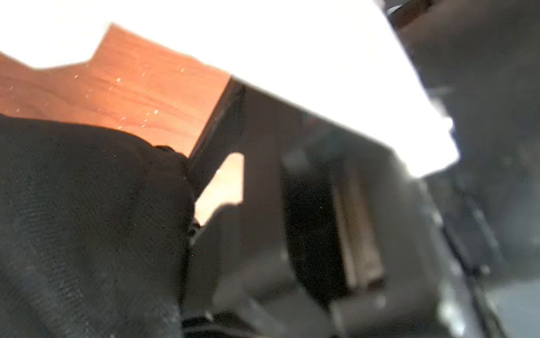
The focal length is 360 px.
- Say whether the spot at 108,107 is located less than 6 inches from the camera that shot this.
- No
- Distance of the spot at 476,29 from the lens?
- Around 2.9 inches.
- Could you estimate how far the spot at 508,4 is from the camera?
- The camera is 2.9 inches from the spot at 508,4.
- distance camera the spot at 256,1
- 2.0 inches, roughly.
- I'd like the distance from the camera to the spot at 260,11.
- It's about 2.0 inches away.
